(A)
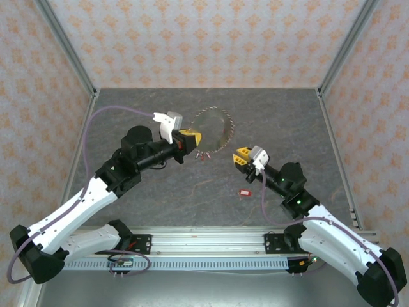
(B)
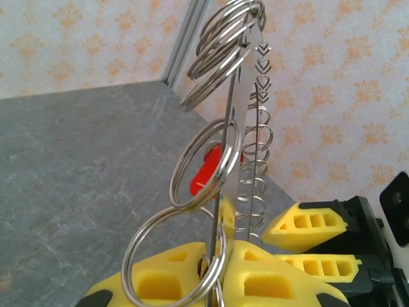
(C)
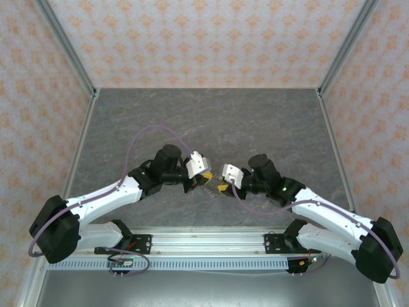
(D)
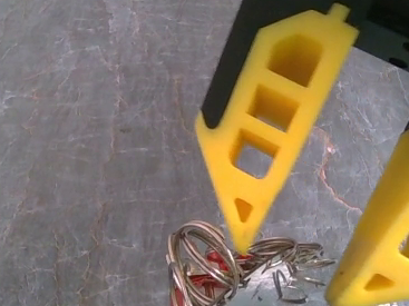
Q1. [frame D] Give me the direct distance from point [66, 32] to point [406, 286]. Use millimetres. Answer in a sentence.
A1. As the crow flies, point [66, 32] to point [406, 286] is 377 mm.

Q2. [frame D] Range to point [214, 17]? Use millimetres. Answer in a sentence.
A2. Point [214, 17] sits 429 mm from the camera.

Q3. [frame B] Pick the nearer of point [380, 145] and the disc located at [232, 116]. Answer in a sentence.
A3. Between point [380, 145] and the disc located at [232, 116], the one that comes first in depth is the disc located at [232, 116].

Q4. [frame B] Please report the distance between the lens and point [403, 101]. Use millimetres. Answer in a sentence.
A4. The distance from the camera to point [403, 101] is 590 mm.

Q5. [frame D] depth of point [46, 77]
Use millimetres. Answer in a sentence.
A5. From the lens, point [46, 77] is about 367 mm away.

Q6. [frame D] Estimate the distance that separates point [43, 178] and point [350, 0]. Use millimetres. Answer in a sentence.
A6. Measured point to point, point [43, 178] and point [350, 0] are 257 mm apart.

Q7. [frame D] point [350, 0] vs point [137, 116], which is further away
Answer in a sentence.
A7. Measured from the camera, the farther of point [350, 0] and point [137, 116] is point [137, 116].

